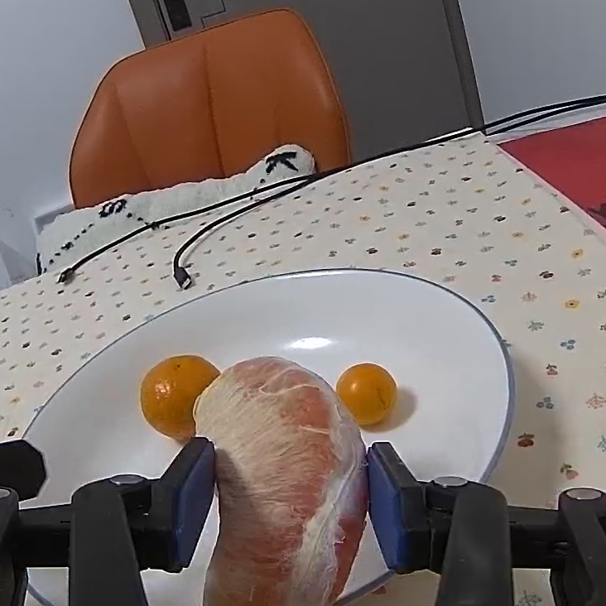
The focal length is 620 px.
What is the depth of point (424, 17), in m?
1.64
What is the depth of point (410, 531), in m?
0.10
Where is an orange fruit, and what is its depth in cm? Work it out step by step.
Location: (172, 387)
Endpoints: (158, 431), (189, 355)
Size in pixels = sqrt((189 - 158)^2 + (431 - 355)^2) = 82 px
Physical size ≈ 3.7 cm
Distance = focal length * physical size / size in pixels = 620 * 3.7 / 82 = 28.0 cm
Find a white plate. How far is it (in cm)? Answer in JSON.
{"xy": [328, 320], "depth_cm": 30.3}
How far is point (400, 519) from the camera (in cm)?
9.9
